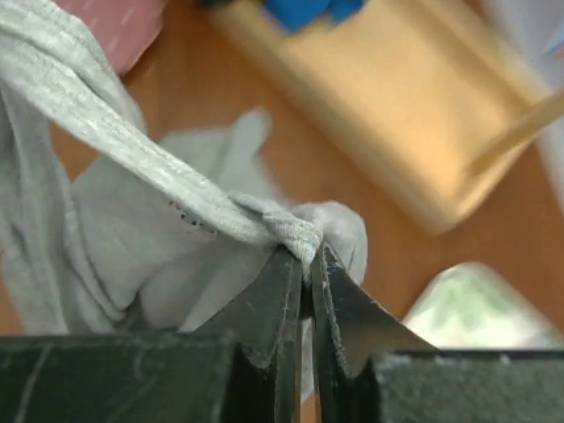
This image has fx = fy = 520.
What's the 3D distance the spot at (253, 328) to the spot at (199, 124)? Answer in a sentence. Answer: My estimate is 51 cm.
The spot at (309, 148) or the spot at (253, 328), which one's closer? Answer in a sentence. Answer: That's the spot at (253, 328).
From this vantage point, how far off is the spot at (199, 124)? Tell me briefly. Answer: Roughly 57 cm.
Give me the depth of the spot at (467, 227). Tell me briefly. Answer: Somewhere near 61 cm.
